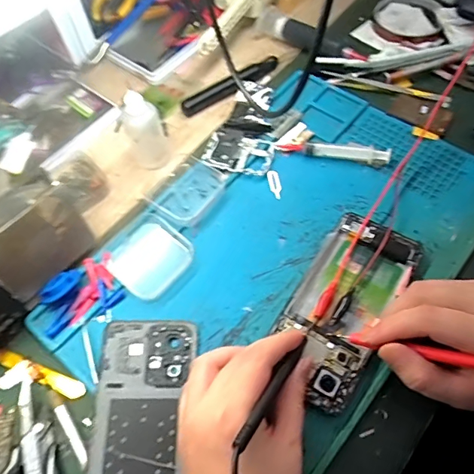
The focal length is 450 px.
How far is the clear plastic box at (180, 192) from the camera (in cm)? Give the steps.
Edges: (164, 216), (214, 168)
True size ~ 6.5 cm
Size in the image = sqrt((214 - 164)**2 + (216 - 168)**2) = 69 px
Depth = focal length * true size / size in the image = 450 * 6.5 / 69 = 42.4 cm
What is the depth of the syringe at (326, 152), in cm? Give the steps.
Edges: (276, 144), (390, 160)
True size ~ 11.1 cm
Size in the image = sqrt((390 - 276)**2 + (160 - 144)**2) = 115 px
Depth = focal length * true size / size in the image = 450 * 11.1 / 115 = 43.4 cm
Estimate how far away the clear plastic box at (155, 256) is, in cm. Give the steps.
Edges: (176, 230), (126, 290)
True size ~ 6.7 cm
Size in the image = sqrt((176 - 126)**2 + (290 - 230)**2) = 78 px
Depth = focal length * true size / size in the image = 450 * 6.7 / 78 = 38.7 cm
